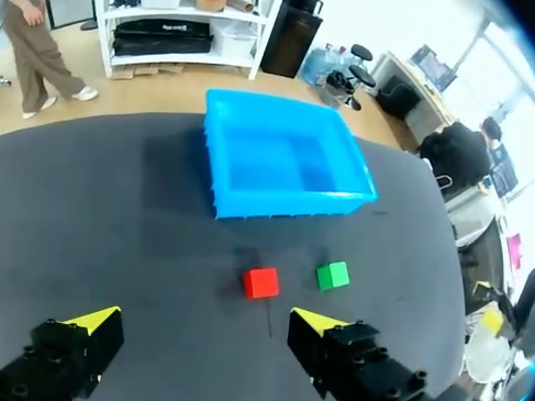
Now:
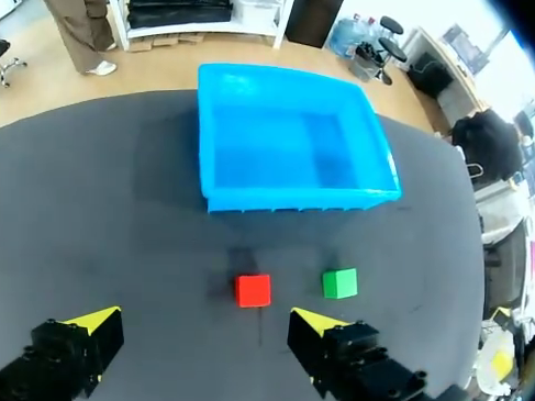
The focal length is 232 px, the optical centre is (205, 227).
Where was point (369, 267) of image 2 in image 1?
[356, 261]
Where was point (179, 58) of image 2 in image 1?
[160, 87]
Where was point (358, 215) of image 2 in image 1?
[341, 219]
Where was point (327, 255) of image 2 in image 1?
[319, 254]
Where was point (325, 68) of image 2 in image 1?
[297, 97]
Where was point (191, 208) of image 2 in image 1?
[197, 215]
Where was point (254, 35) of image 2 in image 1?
[230, 67]
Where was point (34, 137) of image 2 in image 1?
[38, 146]
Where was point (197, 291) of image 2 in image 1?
[208, 290]
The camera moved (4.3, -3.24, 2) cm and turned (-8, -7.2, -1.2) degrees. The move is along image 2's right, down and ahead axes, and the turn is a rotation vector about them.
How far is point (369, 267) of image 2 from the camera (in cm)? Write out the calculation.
Same point in image 1: (356, 261)
Lens distortion: too large to triangulate
Estimated depth ≈ 24.3 cm
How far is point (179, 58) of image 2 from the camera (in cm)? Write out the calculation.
Same point in image 1: (160, 87)
Lens distortion: too large to triangulate
Estimated depth ≈ 119.9 cm
